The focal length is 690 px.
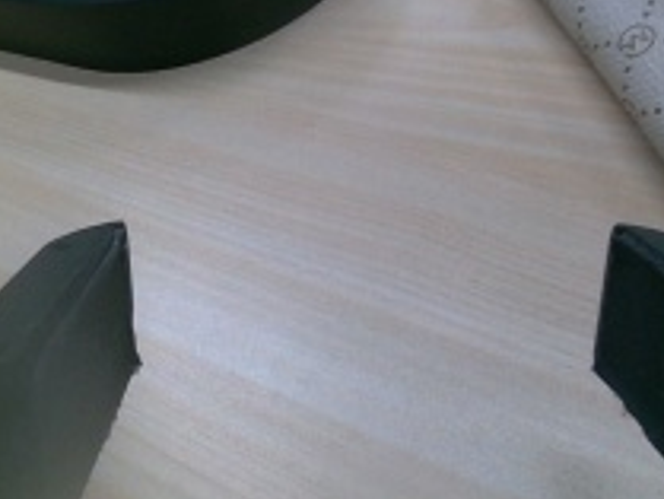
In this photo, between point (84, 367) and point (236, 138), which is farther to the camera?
point (236, 138)

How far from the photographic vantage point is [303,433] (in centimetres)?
15.4

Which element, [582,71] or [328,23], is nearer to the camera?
[582,71]

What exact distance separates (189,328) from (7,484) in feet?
0.348

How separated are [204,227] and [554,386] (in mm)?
98

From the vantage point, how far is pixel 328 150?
195mm

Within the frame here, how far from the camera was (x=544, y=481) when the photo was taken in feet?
0.459

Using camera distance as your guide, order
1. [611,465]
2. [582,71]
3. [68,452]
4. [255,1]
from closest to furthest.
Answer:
[68,452]
[611,465]
[582,71]
[255,1]

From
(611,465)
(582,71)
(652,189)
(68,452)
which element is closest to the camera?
(68,452)

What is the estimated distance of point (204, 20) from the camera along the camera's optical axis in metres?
0.213

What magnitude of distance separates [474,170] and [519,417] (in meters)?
0.066

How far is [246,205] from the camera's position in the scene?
0.191m

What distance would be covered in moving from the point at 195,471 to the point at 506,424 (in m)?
0.068

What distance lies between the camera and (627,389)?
0.320ft

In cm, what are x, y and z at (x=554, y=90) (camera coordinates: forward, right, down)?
(19.0, 6.1, -4.4)

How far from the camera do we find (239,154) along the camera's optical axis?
20.1cm

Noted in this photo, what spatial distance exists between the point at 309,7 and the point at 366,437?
14.4cm

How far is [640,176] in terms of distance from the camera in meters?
0.171

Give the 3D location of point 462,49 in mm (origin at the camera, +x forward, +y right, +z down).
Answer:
(205, 39, -60)

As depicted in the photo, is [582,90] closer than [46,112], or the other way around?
[582,90]

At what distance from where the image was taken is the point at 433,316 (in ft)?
0.534

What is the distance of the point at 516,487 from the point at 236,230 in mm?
94

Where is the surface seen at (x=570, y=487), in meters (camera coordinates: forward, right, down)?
(0.139, 0.046, 0.046)
